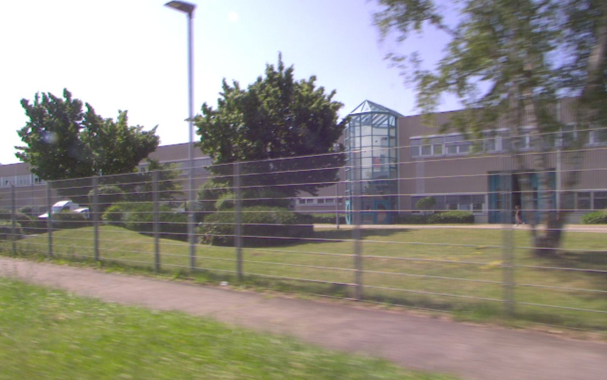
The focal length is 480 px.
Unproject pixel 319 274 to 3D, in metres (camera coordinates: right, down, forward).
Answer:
(0.29, 1.40, 8.27)

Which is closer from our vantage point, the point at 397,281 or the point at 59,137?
the point at 397,281

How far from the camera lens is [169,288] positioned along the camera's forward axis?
28.3 feet

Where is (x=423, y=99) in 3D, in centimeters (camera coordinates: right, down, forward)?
(225, -163, 885)

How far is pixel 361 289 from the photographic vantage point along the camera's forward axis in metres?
6.62

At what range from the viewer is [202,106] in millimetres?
23920

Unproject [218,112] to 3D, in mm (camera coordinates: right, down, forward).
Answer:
(-4120, -3615, 24141)

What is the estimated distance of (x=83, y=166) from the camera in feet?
98.1

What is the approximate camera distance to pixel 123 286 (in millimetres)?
9004

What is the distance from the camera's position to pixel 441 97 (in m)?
8.84

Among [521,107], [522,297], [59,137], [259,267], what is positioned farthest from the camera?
[59,137]

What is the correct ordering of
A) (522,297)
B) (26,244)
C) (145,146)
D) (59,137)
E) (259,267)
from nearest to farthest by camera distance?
(522,297) < (259,267) < (26,244) < (59,137) < (145,146)

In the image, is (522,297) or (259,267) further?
(259,267)

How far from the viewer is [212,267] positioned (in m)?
9.92

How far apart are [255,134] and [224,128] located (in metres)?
1.51

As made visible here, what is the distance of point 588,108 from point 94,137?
2935 cm

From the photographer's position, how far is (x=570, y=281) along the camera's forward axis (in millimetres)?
6238

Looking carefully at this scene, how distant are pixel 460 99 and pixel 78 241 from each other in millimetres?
11901

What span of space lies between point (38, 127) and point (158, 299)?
26816 millimetres

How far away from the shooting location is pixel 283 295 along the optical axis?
748 cm

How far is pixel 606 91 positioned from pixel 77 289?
897 centimetres

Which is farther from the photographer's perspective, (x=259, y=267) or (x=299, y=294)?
(x=259, y=267)

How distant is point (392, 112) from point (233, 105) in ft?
93.2
